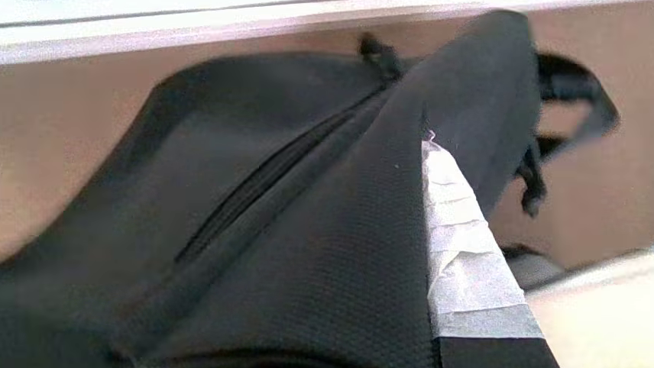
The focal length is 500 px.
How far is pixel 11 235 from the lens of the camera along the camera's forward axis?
706mm

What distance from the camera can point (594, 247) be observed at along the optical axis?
1.04 m

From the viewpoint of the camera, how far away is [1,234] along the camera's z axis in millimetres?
696

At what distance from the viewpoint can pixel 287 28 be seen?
0.77 meters
